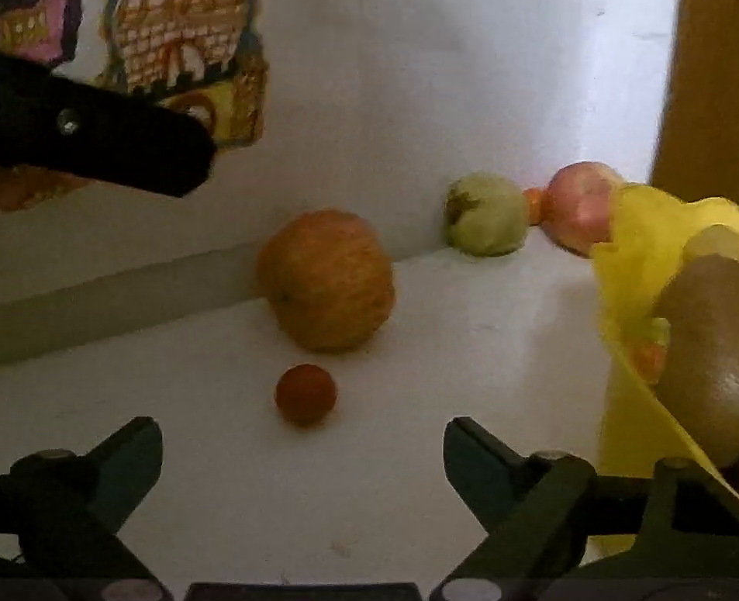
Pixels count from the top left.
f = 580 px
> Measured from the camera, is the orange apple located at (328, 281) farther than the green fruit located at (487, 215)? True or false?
False
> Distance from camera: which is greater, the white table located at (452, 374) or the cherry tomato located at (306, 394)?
The white table
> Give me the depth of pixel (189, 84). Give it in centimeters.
24.5 centimeters
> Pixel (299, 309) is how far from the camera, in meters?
0.267 meters
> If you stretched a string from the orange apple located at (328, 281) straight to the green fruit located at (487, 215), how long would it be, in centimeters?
14.2 centimeters
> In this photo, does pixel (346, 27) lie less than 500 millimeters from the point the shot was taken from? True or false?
True
